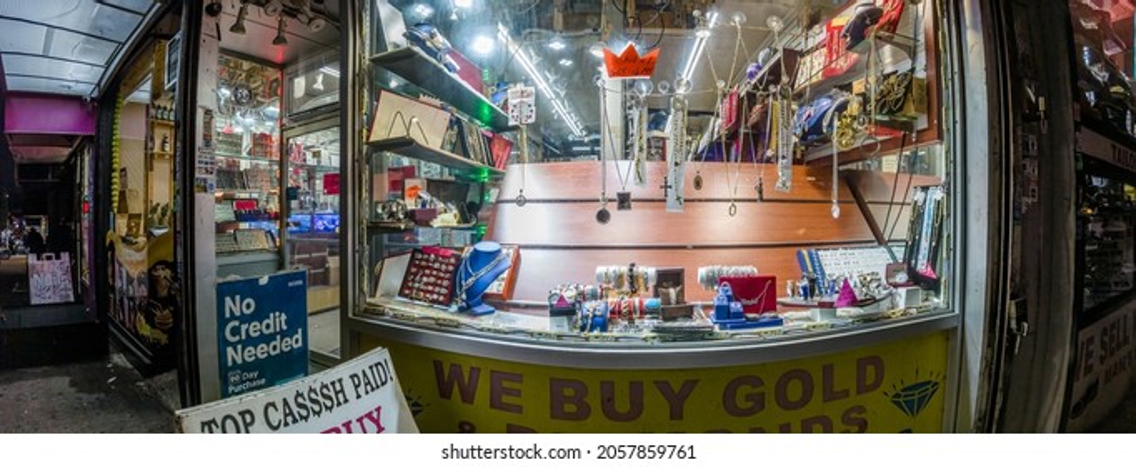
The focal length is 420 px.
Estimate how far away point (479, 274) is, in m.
2.01
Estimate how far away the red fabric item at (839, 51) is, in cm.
235.5
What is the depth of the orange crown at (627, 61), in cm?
185.2
